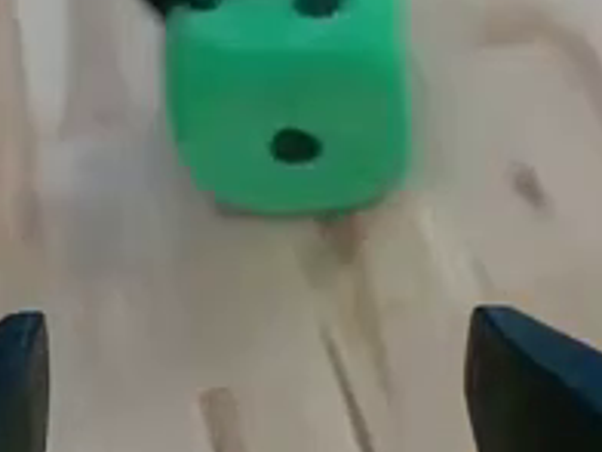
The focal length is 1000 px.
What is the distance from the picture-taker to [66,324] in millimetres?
346

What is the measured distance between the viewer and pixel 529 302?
1.091 feet

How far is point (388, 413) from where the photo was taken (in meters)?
0.314

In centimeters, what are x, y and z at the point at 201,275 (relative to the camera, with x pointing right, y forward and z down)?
(-3.6, 35.3, 1.7)

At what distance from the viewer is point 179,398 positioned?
325 mm

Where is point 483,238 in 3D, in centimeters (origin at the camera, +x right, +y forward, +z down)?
(6.0, 34.9, 0.4)

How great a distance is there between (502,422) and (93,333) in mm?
260

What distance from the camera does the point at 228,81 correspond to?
31.1 centimetres

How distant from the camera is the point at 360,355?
0.328 meters

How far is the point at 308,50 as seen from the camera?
30.0 cm

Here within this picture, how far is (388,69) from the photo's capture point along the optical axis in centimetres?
30.6

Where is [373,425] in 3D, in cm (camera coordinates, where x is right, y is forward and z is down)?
(2.1, 31.3, 6.1)

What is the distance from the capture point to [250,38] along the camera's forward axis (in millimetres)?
305

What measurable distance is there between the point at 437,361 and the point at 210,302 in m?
0.079
